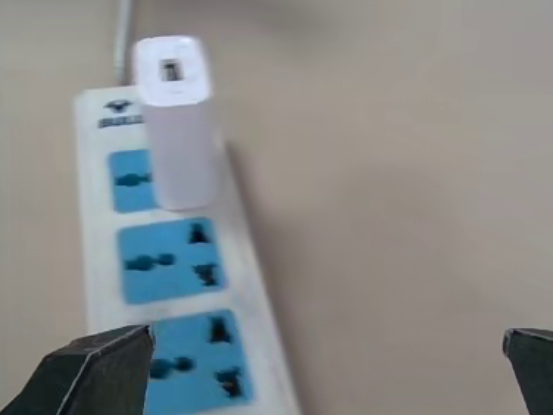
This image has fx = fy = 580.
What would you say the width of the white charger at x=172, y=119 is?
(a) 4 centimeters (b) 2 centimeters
(b) 2 centimeters

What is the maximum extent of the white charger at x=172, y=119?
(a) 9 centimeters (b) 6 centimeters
(b) 6 centimeters

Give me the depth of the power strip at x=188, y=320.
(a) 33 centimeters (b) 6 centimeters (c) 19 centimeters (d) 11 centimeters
(c) 19 centimeters

